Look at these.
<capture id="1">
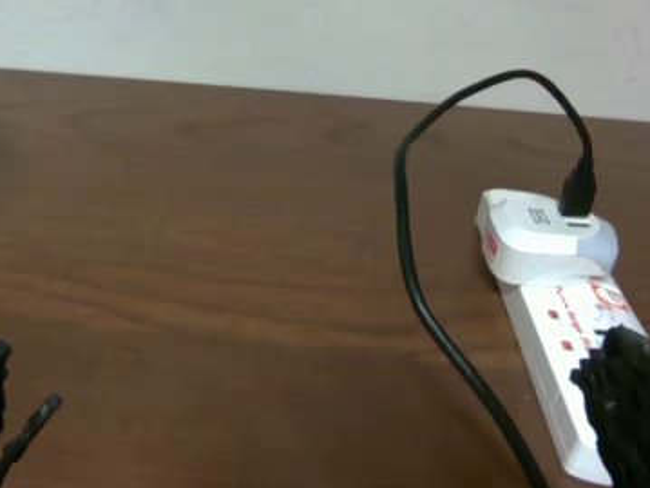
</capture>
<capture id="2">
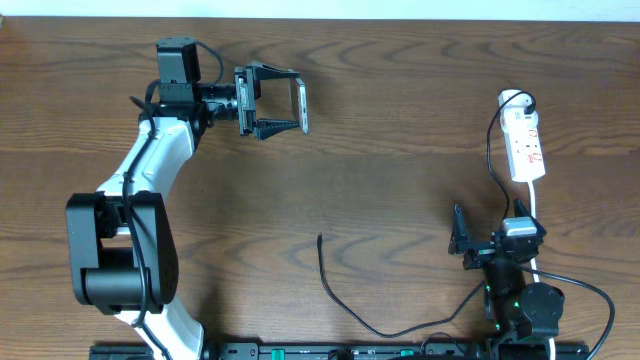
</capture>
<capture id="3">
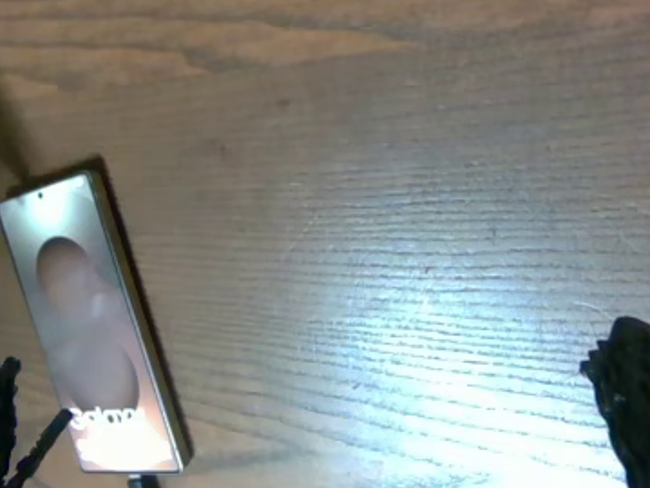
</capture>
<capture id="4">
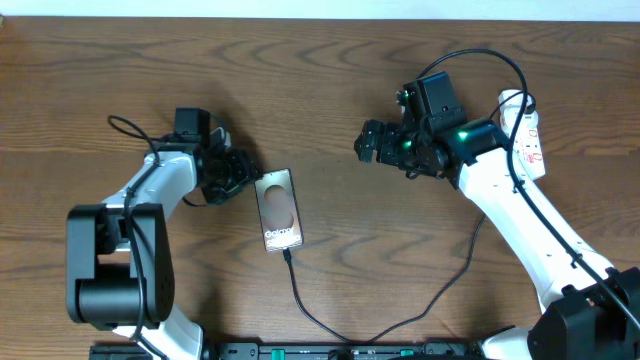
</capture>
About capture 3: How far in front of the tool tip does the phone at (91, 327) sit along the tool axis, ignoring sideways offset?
about 17.7 centimetres
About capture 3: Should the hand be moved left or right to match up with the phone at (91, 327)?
left
